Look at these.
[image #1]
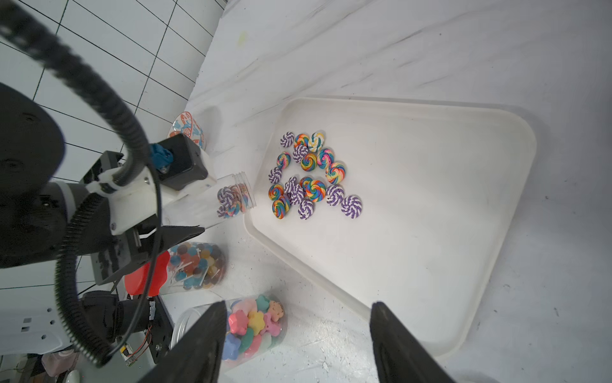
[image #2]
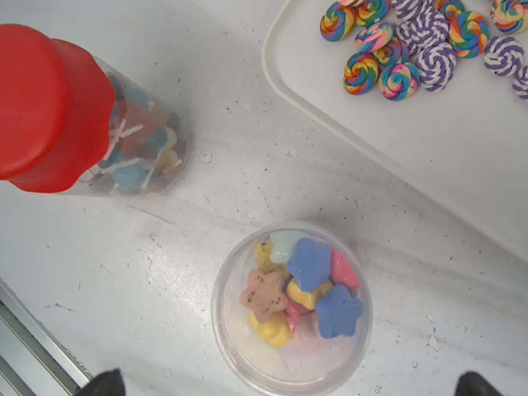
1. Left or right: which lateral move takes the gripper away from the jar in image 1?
right
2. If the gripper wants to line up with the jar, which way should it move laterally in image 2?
left
